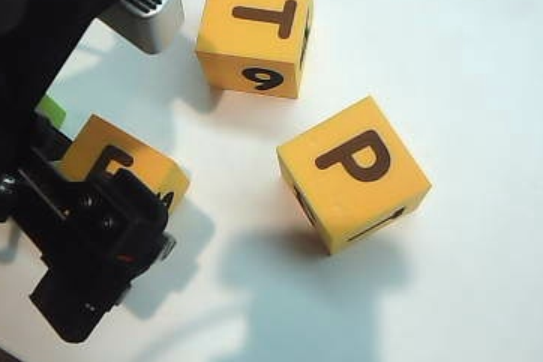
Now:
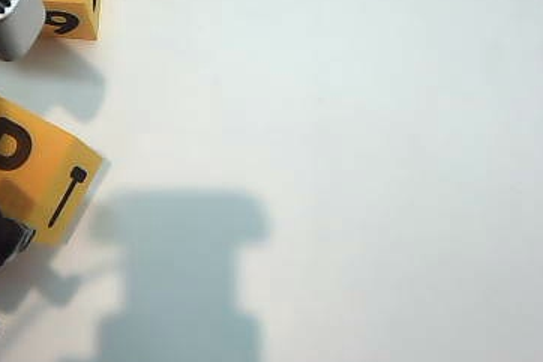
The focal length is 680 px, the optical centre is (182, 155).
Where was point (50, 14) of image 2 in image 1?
[254, 71]
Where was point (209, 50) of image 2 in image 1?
[420, 121]
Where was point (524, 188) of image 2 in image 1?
out of view
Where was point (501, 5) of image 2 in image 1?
out of view
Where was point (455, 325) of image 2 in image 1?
out of view
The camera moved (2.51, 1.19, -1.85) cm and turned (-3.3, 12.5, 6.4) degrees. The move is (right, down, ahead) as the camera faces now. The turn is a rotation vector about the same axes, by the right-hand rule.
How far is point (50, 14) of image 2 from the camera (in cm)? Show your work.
Same point in image 1: (254, 71)
Lens distortion: small
Corrected for the turn = (254, 71) rotated by (3.3, -12.5, -6.4) degrees = (93, 31)
Disparity in x = 93 - 50 = 43 px
Pixels from centre = 93 - 182 = -89 px
Depth = (focal length · move right - pixels from centre · move ahead) / disparity = (680 · 2.51 - (-89) · (-1.85)) / 43 = (1706.8 - 164.65) / 43 = 1542.15 / 43 = 35.9 cm
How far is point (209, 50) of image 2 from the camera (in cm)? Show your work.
Same point in image 1: (420, 121)
Lens distortion: small
Corrected for the turn = (420, 121) rotated by (3.3, -12.5, -6.4) degrees = (257, 67)
Disparity in x = 257 - 209 = 48 px
Pixels from centre = 257 - 182 = 75 px
Depth = (focal length · move right - pixels from centre · move ahead) / disparity = (680 · 2.51 - 75 · (-1.85)) / 48 = (1706.8 - (-138.75)) / 48 = 1845.55 / 48 = 38.4 cm
